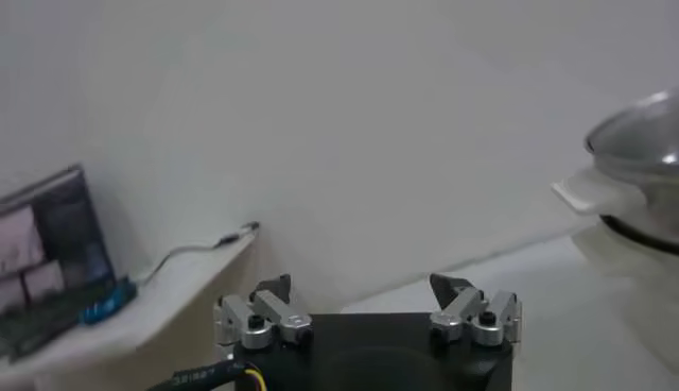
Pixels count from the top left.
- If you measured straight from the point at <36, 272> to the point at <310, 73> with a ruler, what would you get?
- 71 cm
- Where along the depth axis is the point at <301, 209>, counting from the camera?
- 67 cm
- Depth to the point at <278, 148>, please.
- 65 cm
